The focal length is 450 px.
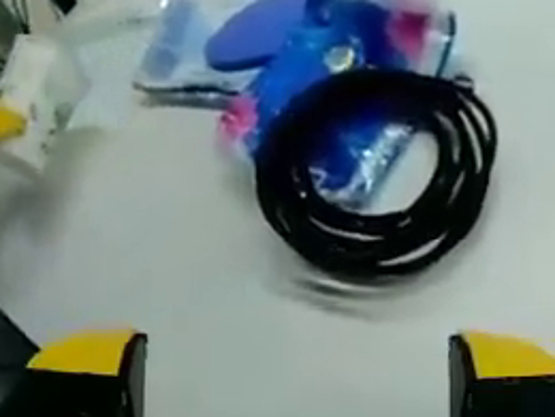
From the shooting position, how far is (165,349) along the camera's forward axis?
22.2 centimetres

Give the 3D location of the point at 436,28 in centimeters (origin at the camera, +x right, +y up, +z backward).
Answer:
(8.9, 9.7, -22.5)

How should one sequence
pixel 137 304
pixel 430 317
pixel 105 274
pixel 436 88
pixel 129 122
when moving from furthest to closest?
pixel 129 122
pixel 105 274
pixel 137 304
pixel 436 88
pixel 430 317

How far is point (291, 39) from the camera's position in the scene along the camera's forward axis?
0.933ft

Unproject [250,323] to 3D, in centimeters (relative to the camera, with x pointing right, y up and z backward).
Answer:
(-1.3, -5.6, -21.3)

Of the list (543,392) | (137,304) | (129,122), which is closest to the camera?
(543,392)

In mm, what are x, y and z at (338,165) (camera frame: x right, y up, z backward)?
(31, 21, -227)

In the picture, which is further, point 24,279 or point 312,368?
point 24,279

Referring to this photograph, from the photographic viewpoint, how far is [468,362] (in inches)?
3.44

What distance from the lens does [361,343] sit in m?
0.187

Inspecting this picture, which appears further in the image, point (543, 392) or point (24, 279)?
point (24, 279)

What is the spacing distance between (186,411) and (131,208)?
0.460 feet

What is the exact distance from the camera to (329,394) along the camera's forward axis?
18.1 cm

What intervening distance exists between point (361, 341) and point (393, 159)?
9.5 cm

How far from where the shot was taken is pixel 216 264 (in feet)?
0.781

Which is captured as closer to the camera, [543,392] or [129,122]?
[543,392]

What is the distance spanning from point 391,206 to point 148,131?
0.633 ft

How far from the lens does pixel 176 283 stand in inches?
9.53

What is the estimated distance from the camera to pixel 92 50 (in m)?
0.442

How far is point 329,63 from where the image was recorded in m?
0.257

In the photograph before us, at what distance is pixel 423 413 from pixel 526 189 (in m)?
0.111

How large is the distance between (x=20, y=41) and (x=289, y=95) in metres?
0.191

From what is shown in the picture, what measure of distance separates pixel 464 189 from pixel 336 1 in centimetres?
14.6
